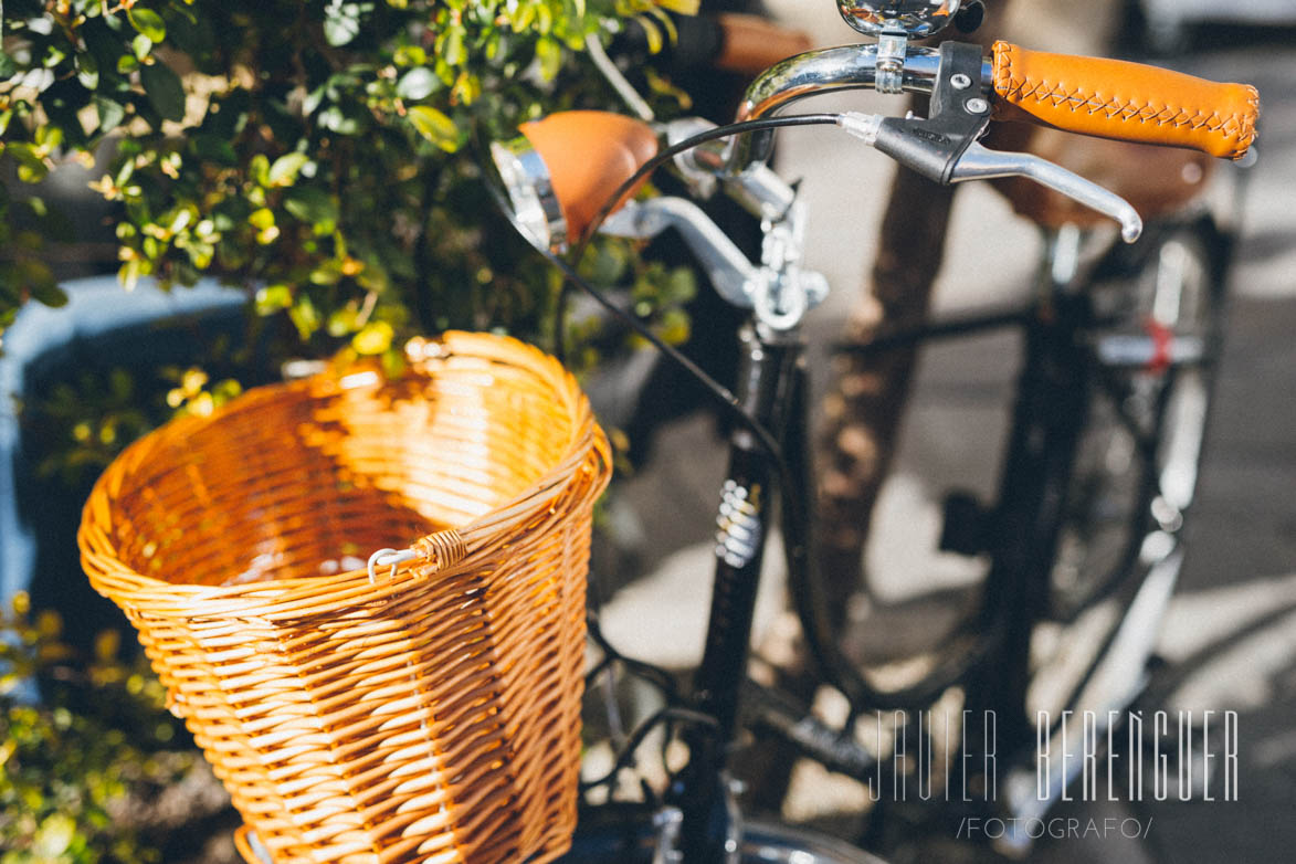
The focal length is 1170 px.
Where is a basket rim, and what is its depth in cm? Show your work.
Pixel: (357, 579)
Endpoints: (81, 556), (598, 423)
Size in the image = sqrt((598 - 81)^2 + (556 - 423)^2) = 534 px
True size ≈ 27.3 cm
Depth = focal length * true size / size in the image = 1170 * 27.3 / 534 = 59.8 cm
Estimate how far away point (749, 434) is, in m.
0.738
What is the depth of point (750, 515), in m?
0.743
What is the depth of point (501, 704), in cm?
62.1
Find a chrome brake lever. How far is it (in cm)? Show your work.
Pixel: (1050, 179)
Endpoints: (965, 153), (1140, 218)
Size in the image = sqrt((1140 - 965)^2 + (218 - 153)^2) = 187 px
True size ≈ 8.6 cm
Depth = focal length * true size / size in the image = 1170 * 8.6 / 187 = 53.8 cm
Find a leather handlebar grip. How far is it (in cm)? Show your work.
Pixel: (1124, 102)
Endpoints: (994, 77), (1253, 125)
Size in the image = sqrt((1253 - 994)^2 + (125 - 77)^2) = 263 px
True size ≈ 12.6 cm
Depth = focal length * true size / size in the image = 1170 * 12.6 / 263 = 56.1 cm
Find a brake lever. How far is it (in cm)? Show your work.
Pixel: (960, 145)
Endpoints: (846, 117), (1141, 220)
Size in the image = sqrt((1141 - 846)^2 + (220 - 117)^2) = 312 px
True size ≈ 14.5 cm
Depth = focal length * true size / size in the image = 1170 * 14.5 / 312 = 54.4 cm
